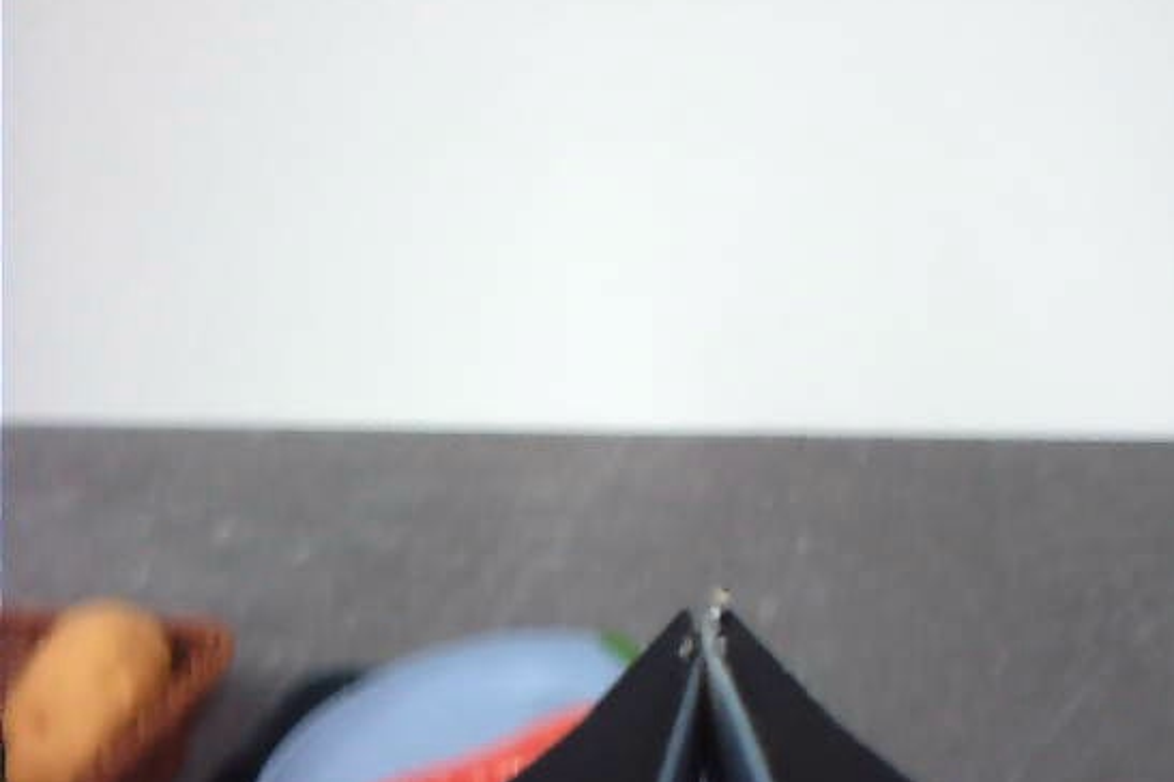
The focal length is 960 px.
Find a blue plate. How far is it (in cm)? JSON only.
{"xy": [445, 699], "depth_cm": 48.3}
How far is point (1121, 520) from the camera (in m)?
0.657
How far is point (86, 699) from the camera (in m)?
0.414
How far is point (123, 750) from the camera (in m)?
0.391
